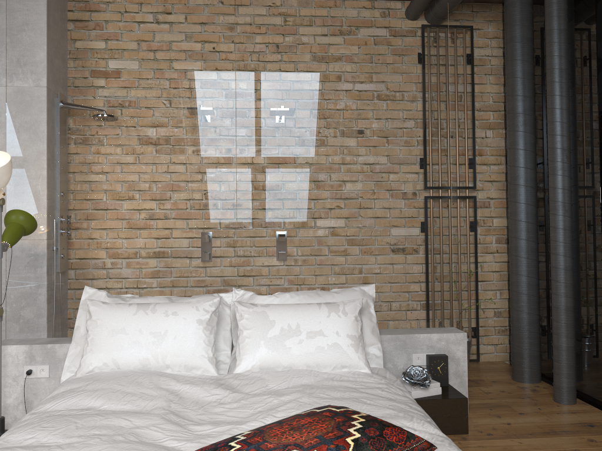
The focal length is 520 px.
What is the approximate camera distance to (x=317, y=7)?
3396mm

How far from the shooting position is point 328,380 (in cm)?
252

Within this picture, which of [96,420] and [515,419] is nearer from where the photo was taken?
[96,420]

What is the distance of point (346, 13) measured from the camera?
11.2 ft

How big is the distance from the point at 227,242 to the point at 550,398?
238cm

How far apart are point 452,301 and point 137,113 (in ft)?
7.73

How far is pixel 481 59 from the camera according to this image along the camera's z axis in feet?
15.0

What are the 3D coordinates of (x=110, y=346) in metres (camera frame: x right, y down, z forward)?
(-0.96, 0.61, 2.63)

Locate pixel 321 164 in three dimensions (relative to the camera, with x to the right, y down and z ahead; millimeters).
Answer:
(135, -394, 3372)

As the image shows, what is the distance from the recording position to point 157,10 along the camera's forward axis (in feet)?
10.9

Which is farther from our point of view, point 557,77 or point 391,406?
point 557,77

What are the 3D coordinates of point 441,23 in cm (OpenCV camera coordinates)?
(93, -134, 346)

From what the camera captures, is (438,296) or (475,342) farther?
(475,342)

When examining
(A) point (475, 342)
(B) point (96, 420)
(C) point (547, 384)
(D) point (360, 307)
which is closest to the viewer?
(B) point (96, 420)

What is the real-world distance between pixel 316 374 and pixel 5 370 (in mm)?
1811

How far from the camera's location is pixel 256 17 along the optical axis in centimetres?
336

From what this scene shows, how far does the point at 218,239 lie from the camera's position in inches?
130

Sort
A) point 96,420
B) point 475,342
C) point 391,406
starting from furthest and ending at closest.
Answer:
point 475,342 → point 391,406 → point 96,420

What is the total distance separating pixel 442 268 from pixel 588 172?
1147 millimetres

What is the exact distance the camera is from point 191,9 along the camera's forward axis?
10.9 ft

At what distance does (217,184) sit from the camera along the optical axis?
3.31 meters

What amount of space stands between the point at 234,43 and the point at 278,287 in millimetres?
1589

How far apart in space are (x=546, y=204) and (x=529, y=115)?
0.68 meters
